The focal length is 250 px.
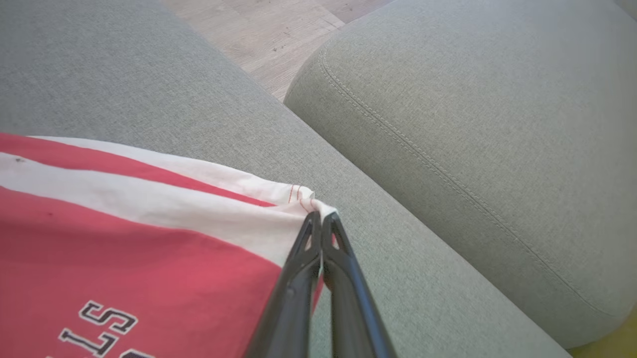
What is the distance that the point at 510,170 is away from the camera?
286mm

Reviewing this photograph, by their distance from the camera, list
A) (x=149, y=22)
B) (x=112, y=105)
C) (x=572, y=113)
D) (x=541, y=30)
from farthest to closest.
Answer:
(x=541, y=30), (x=572, y=113), (x=149, y=22), (x=112, y=105)

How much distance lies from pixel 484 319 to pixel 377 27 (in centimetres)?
39.3

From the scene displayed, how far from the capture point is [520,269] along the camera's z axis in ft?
0.93

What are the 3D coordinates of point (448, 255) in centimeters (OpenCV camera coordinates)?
(11.2, 4.9, 21.2)

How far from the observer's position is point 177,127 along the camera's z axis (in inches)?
7.48

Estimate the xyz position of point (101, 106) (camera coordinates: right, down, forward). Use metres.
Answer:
(-0.166, -0.071, 0.182)

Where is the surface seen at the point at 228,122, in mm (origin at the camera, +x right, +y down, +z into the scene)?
(-77, -65, 208)

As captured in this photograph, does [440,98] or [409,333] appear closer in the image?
[409,333]

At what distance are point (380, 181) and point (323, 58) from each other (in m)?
0.19

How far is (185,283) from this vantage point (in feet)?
0.43

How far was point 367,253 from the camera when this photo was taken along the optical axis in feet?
0.60

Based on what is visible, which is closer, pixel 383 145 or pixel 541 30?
pixel 383 145

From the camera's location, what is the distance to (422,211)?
311 mm

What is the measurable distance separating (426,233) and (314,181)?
110mm

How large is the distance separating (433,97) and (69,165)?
35.3cm

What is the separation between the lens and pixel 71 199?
0.13m

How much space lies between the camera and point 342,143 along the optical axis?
33.2cm

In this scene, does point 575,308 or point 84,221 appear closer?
point 84,221

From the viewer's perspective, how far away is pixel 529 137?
0.999 feet

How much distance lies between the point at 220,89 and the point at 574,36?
0.72 meters

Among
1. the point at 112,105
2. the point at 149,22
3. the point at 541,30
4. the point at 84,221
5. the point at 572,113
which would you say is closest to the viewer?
the point at 84,221
